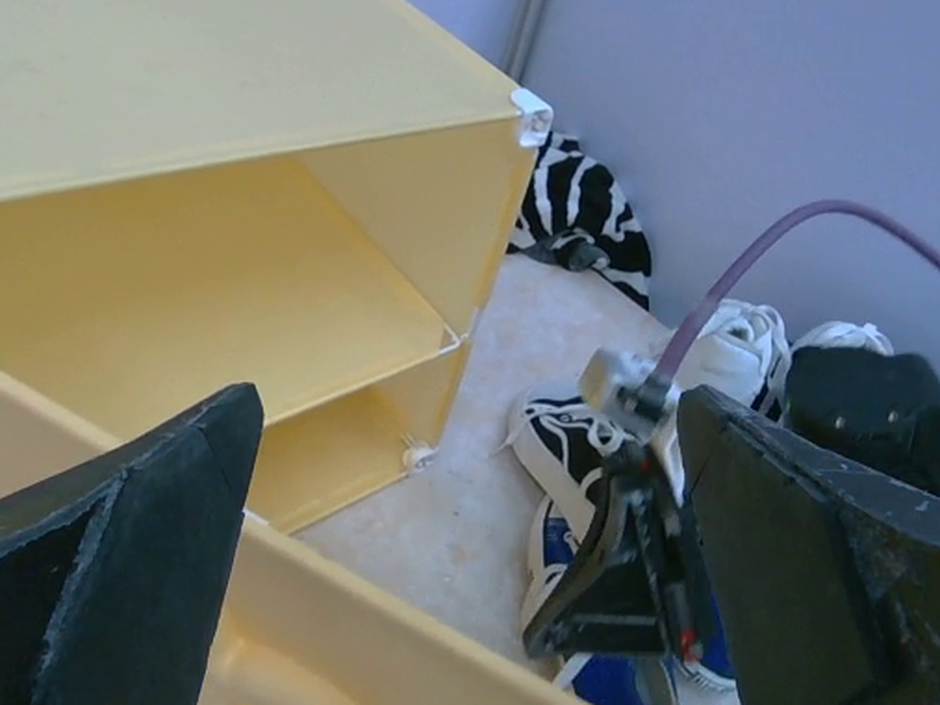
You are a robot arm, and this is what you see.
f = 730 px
### Moving forward 20 millimetres along where it's aimed, does the hand stay short of the blue sneaker at (627, 689)?
yep

### Exercise: find the lateral displacement from the fingertips to the blue sneaker at (627, 689). No need to be exact. Reply in plain English.
109 millimetres right, roughly.

